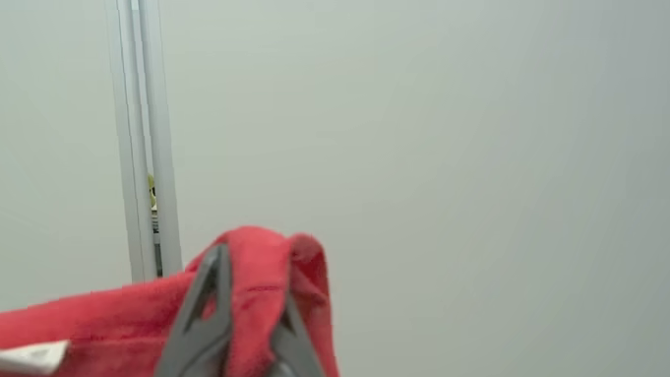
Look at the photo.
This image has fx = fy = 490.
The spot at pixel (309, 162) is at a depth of 28.4 in.
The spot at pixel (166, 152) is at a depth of 27.8 in.
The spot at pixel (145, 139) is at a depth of 27.8 in.
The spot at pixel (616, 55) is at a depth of 29.7 in.
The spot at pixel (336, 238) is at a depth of 28.1 in.
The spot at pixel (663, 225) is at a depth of 29.2 in.
